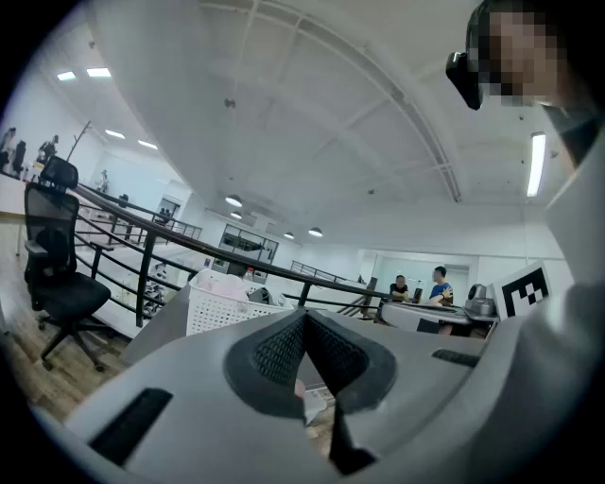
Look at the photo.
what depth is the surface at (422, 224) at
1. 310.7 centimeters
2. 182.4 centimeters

1

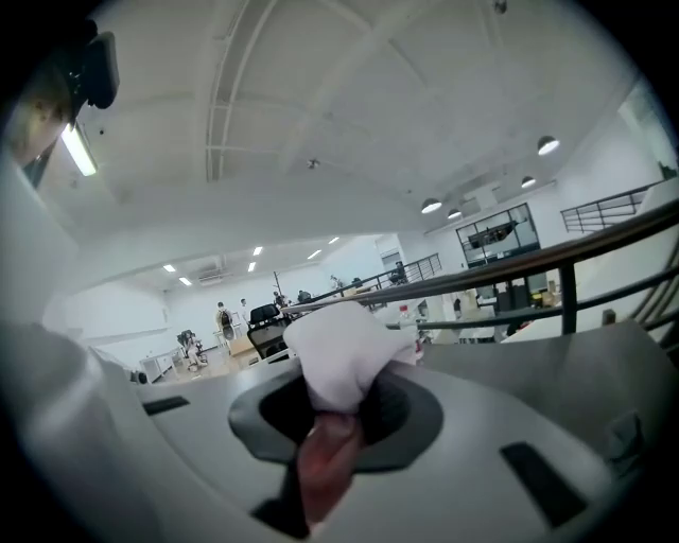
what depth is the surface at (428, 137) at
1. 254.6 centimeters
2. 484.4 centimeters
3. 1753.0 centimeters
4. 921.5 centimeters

1

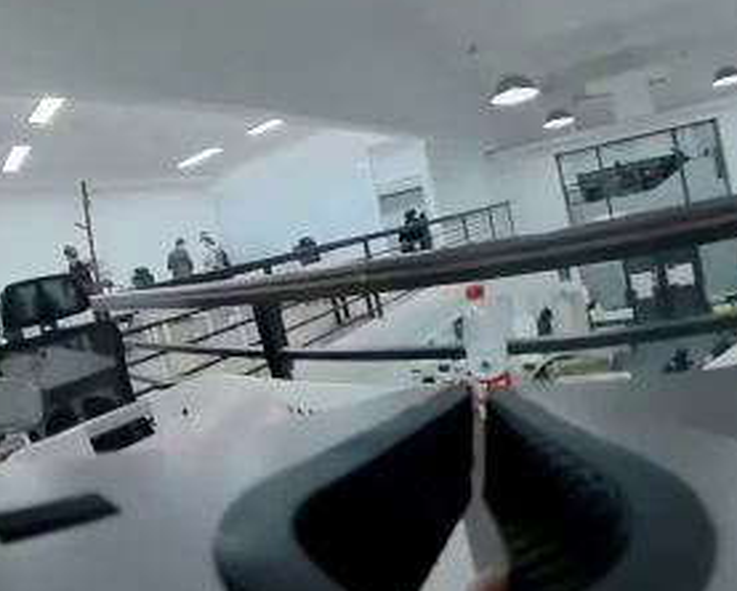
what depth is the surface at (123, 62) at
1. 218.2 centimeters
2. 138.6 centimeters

1

